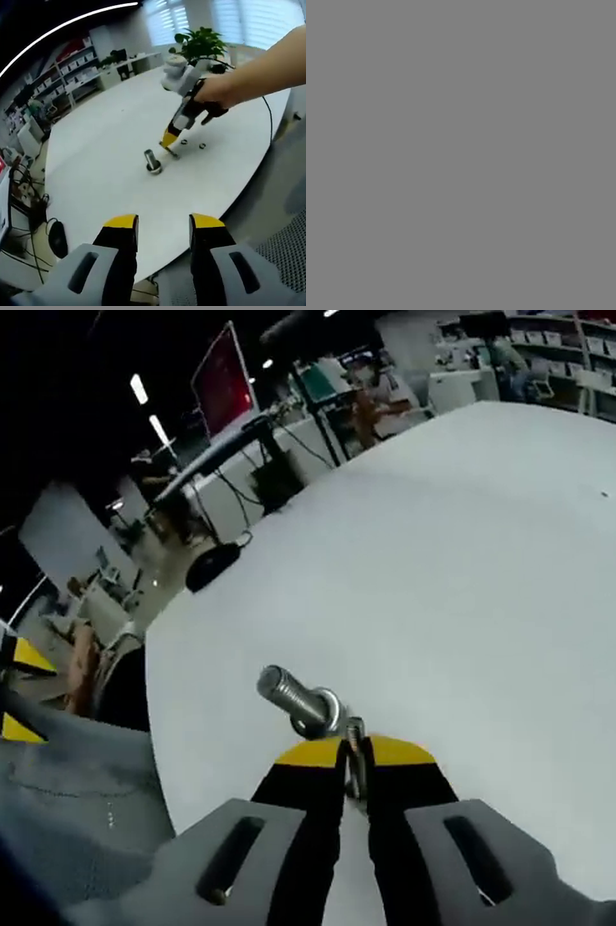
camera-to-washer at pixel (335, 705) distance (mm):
168
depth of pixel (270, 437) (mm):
596
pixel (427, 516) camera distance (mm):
274
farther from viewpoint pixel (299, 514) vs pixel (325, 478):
pixel (325, 478)
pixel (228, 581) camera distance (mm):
398
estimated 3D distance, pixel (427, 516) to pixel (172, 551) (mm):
4372
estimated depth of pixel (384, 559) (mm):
263
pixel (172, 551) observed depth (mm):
3863
